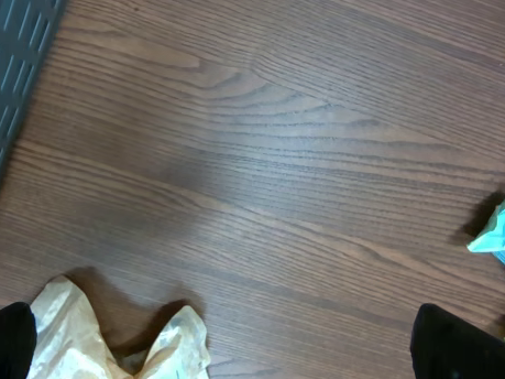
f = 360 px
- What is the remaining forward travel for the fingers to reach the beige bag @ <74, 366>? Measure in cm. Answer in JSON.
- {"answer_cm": 14.4}
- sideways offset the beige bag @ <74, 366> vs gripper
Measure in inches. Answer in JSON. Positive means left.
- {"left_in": 5.0}
